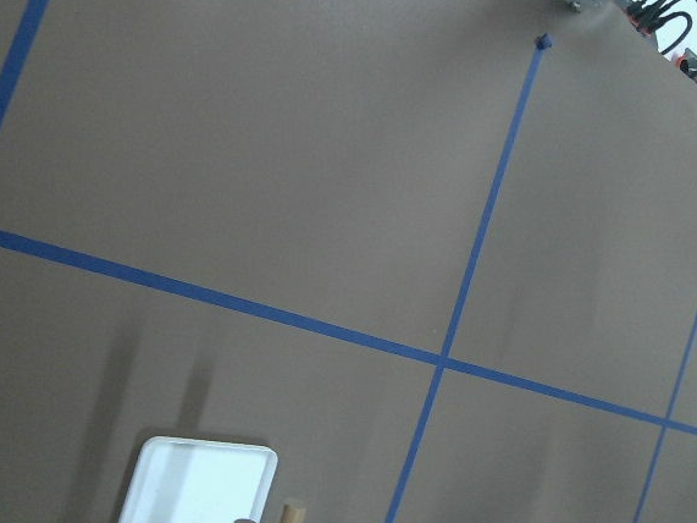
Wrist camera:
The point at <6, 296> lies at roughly 36 cm from the camera.
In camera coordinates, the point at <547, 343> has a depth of 61 cm.
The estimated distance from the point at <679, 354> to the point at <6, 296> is 75 cm.
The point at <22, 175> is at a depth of 36 cm.
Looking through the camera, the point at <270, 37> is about 42 cm away.
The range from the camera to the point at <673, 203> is 69 cm.
